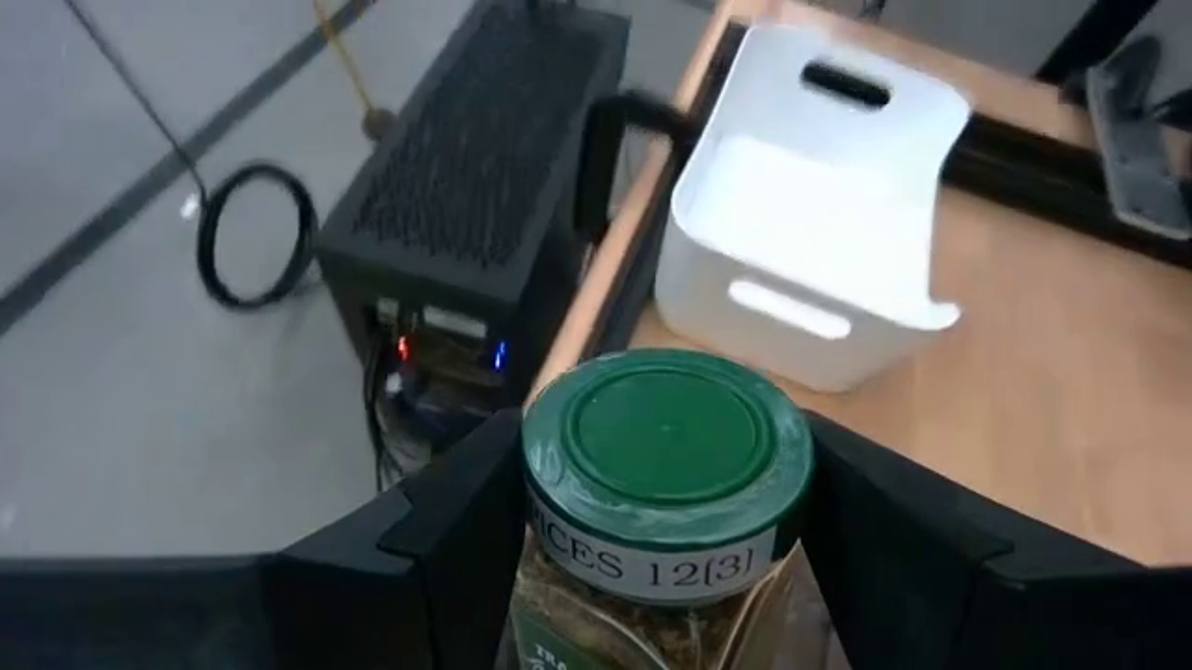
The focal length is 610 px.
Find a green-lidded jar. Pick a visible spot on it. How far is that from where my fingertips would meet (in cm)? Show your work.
Where the fingertips would meet: pixel (656, 446), depth ~ 11.0 cm
Green-lidded jar: pixel (667, 438), depth ~ 8.6 cm
Ahead = object depth - fingertip depth = 8.6 - 11.0 = -2.4 cm
Right of the fingertips ~ -0.1 cm
Down from the fingertips ~ -0.5 cm
Total distance = sqrt(ahead**2 + right**2 + down**2) = sqrt((-2.4)**2 + (-0.1)**2 + (-0.5)**2) = 2.5 cm
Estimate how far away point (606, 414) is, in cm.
9.0
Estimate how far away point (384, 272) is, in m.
0.66
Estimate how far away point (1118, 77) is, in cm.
48.0
